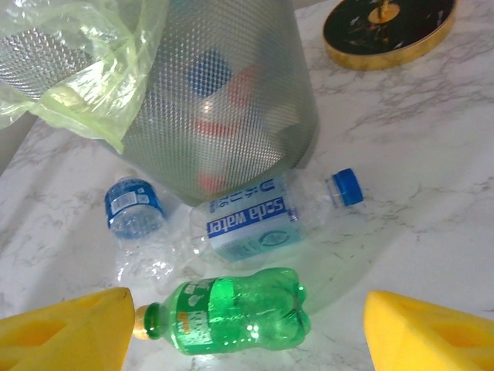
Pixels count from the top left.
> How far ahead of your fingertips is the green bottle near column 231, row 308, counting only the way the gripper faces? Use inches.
About 4.2in.
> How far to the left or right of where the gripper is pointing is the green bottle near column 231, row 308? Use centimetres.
1.3cm left.
